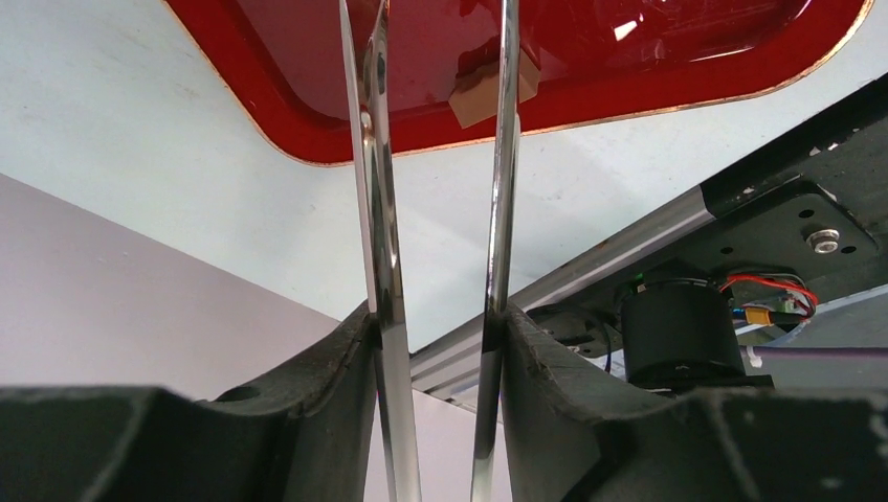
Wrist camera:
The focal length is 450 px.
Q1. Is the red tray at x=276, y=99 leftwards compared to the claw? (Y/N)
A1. Y

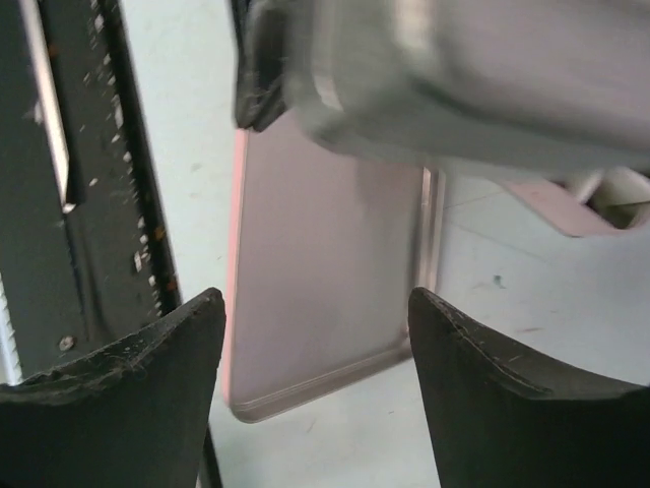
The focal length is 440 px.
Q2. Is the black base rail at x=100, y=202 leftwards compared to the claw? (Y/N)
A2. Y

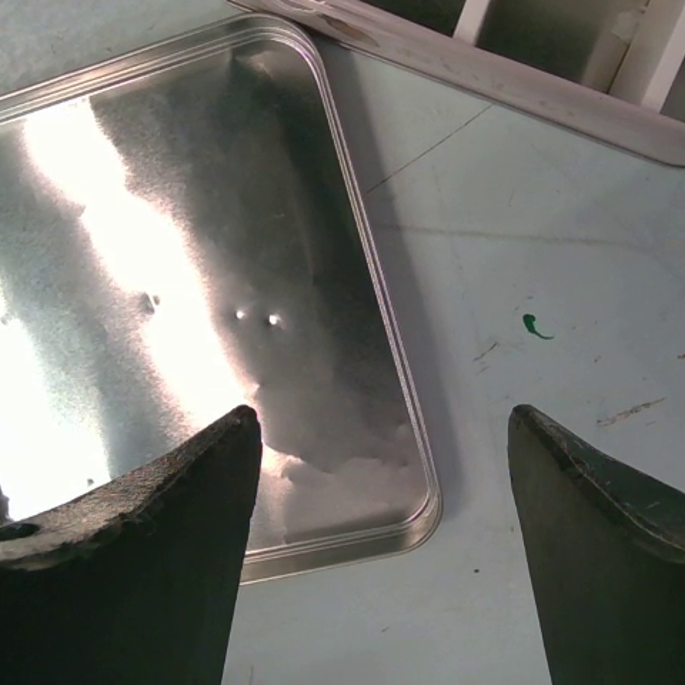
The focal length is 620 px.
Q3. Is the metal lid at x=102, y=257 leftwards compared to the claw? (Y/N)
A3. Y

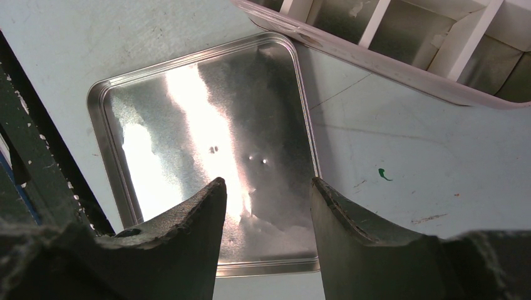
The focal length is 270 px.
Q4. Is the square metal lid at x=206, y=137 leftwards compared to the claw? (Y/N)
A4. Y

